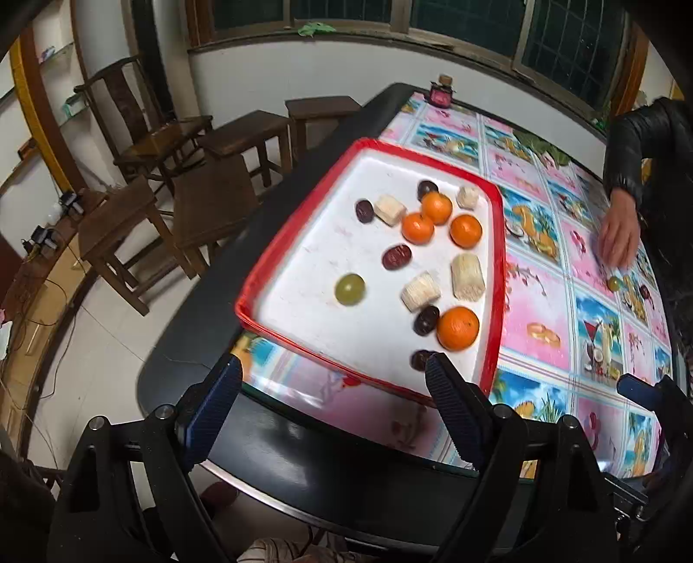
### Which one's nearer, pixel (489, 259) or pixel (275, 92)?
pixel (489, 259)

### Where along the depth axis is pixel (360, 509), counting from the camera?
around 13.8 centimetres

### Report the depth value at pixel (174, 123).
around 111.0 centimetres

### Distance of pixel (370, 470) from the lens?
around 15.5 centimetres

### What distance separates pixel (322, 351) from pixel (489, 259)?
around 20.6 centimetres

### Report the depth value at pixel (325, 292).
around 23.2 centimetres

